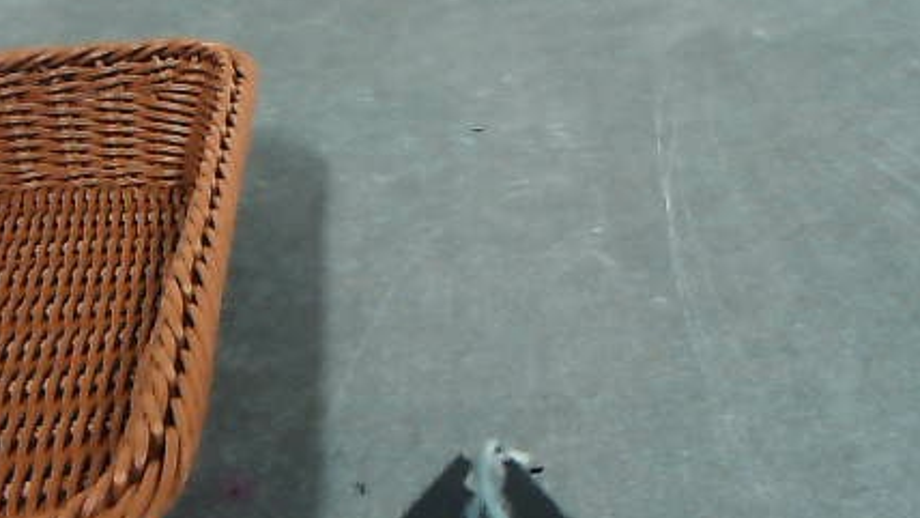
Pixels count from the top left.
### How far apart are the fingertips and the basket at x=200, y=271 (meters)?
My estimate: 0.155 m.

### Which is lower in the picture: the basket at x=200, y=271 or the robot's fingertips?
In the picture, the robot's fingertips appear lower than the basket at x=200, y=271.

